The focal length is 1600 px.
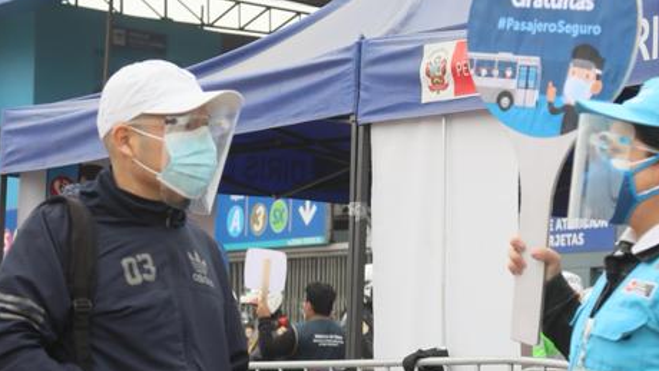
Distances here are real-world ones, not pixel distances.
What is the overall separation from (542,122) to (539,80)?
5.5 inches

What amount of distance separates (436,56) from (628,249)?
13.0ft

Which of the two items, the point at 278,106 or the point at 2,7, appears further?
the point at 2,7

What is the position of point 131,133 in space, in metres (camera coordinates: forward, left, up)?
(4.00, 0.49, 0.13)

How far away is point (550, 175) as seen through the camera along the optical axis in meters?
5.24

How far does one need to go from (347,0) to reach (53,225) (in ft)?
18.8

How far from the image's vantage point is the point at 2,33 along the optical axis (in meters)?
30.9

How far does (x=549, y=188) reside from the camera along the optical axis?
5.16 meters

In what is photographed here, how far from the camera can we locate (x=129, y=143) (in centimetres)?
398

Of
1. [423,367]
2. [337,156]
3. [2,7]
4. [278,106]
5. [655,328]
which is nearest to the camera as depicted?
[655,328]

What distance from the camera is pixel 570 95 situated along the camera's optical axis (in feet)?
16.8

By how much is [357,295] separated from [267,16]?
24176mm

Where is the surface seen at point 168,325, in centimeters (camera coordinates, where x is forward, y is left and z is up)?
(380, 38, -33)

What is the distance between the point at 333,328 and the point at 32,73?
66.6 feet

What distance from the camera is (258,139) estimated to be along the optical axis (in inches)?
407

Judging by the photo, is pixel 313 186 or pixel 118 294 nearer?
pixel 118 294

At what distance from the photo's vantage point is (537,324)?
15.1ft

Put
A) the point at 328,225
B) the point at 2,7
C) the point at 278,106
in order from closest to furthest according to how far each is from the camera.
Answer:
the point at 278,106
the point at 328,225
the point at 2,7

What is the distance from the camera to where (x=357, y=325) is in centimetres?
805

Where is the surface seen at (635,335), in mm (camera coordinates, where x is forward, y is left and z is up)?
(3330, -643, -316)

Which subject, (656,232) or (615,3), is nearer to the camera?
(656,232)

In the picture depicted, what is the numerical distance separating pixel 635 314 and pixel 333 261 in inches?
827

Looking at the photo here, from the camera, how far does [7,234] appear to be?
26.8m
